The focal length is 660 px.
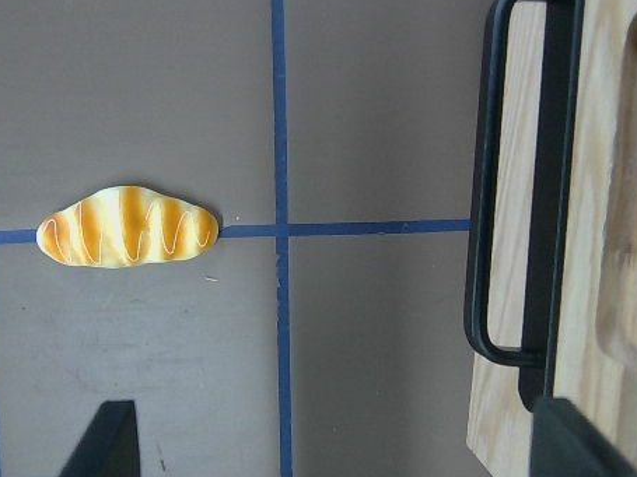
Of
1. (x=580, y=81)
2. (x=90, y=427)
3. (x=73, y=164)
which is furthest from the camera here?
(x=73, y=164)

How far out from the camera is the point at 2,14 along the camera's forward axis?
485 millimetres

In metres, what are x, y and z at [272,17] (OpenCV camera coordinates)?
(-0.035, -0.169, 0.503)

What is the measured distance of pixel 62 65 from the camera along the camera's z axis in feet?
1.615

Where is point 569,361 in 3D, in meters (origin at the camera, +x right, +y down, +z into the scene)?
(0.104, 0.051, 0.276)

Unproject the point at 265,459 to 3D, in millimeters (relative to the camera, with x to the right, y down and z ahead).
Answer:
(-44, 183, 537)

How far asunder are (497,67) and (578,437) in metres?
0.198

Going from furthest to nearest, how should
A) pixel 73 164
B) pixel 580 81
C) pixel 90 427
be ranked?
pixel 73 164
pixel 580 81
pixel 90 427

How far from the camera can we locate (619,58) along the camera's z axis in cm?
25.3

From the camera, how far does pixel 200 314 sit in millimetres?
520

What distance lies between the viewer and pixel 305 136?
0.514m

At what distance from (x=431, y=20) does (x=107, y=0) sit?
9.76 inches

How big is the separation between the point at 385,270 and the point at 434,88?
14.8 cm

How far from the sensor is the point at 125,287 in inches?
20.18

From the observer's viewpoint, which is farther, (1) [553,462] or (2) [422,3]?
(2) [422,3]

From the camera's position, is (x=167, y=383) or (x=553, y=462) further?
(x=167, y=383)

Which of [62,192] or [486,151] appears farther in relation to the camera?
[62,192]

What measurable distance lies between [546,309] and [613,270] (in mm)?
38

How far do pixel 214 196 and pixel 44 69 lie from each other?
0.527 ft

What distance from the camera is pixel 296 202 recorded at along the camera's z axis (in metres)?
0.519

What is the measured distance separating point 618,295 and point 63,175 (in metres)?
0.401

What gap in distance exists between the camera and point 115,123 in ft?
1.640

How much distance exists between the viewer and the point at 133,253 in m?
0.481
